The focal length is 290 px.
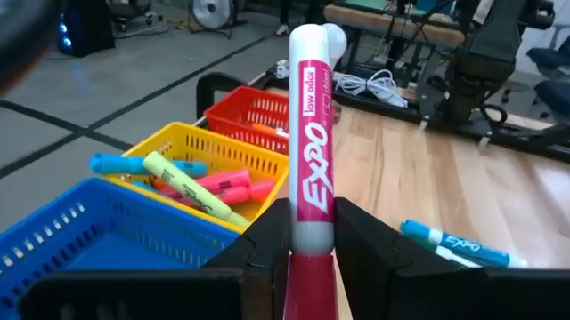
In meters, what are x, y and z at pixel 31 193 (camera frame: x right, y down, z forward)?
(-1.217, 0.146, 1.360)

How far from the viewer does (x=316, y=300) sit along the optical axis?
0.301 ft

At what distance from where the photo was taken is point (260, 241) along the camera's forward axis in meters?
0.070

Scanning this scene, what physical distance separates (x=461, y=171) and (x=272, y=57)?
10.588 feet

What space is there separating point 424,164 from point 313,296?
1.308 ft

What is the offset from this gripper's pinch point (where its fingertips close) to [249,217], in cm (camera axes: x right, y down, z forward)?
(-4.9, 3.8, 19.1)

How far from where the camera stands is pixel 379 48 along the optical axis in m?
3.217

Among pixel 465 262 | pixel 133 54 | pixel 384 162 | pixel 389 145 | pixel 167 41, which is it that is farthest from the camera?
pixel 167 41

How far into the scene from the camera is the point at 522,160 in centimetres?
48.5

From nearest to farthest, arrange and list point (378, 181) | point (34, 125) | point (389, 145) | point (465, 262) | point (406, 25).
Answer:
point (465, 262), point (378, 181), point (389, 145), point (406, 25), point (34, 125)

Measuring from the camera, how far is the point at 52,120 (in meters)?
1.852

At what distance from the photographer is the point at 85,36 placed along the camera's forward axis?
2690 mm

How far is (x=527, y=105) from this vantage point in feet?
6.731

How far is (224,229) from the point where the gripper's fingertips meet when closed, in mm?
129

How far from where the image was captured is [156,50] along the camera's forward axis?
10.244ft

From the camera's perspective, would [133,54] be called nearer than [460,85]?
No

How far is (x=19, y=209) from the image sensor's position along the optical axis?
1.278 meters

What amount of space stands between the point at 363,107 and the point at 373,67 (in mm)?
2520

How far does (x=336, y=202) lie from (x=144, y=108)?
2333mm

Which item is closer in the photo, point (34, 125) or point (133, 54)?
point (34, 125)

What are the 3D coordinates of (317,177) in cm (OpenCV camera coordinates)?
(1.1, 0.5, 10.1)

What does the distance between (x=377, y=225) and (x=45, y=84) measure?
9.615ft

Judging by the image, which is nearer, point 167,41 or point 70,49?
point 70,49

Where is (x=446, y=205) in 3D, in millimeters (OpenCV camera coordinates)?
(204, 55, 366)

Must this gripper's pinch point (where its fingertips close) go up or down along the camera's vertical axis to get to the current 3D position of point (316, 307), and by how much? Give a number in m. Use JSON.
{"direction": "down", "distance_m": 0.027}

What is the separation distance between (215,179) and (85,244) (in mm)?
125

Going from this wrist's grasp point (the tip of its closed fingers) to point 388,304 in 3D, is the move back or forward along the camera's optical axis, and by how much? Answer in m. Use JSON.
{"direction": "back", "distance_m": 0.049}
